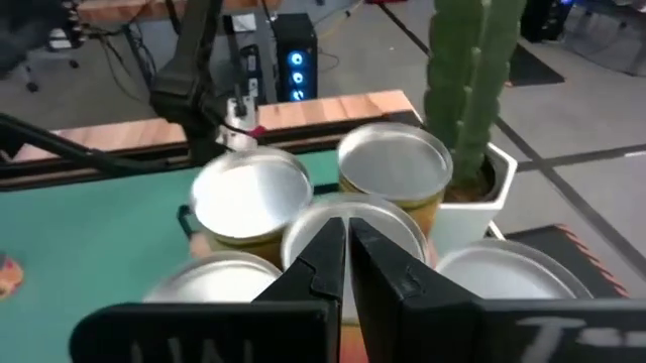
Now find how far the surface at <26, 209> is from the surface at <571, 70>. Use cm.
~322.7 centimetres
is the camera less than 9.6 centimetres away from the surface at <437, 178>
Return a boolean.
False
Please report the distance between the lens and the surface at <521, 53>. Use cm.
~272.4 centimetres
